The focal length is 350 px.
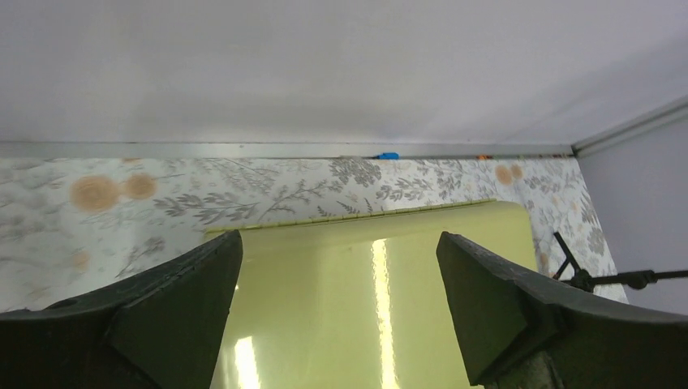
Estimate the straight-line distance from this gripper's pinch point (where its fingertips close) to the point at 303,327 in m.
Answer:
0.085

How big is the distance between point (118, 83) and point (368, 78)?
0.225 m

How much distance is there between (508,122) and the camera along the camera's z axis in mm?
565

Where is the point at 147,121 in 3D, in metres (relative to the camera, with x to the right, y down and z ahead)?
(-0.201, -0.078, 0.351)

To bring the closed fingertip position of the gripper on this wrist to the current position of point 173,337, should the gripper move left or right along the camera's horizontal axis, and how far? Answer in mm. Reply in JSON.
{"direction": "left", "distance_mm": 42}

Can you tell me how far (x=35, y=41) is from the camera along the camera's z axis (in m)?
0.230

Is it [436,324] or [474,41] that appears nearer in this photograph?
[436,324]

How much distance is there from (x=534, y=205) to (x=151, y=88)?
2.075 feet

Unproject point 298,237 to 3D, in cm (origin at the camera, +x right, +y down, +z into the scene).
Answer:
(-3.0, 2.5, 22.2)

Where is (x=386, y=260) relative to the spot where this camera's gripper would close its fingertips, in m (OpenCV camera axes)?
(0.030, 0.024, 0.091)

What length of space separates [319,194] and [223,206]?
4.82 inches

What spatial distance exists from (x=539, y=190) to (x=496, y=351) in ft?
2.164

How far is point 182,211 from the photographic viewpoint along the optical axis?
38.0cm

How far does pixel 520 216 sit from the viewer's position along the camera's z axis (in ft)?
1.021

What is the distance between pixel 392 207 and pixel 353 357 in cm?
30.5

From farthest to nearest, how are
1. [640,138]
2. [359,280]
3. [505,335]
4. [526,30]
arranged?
[640,138] → [526,30] → [359,280] → [505,335]

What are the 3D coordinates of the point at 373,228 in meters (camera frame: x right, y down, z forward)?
(0.020, 0.022, 0.249)

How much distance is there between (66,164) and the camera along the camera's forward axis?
1.136ft

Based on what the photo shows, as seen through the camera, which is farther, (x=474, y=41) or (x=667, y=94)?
(x=667, y=94)

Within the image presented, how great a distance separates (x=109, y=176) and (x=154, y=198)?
0.158ft

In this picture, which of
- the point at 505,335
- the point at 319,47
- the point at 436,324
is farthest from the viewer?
the point at 319,47

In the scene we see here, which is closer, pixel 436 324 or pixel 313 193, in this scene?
pixel 436 324

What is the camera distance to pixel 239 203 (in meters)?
0.410

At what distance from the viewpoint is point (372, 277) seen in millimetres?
232

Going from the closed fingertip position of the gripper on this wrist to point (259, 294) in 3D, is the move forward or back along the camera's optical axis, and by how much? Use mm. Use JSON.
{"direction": "forward", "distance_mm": 50}

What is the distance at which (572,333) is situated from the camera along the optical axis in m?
0.065

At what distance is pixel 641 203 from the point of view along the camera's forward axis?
0.704m
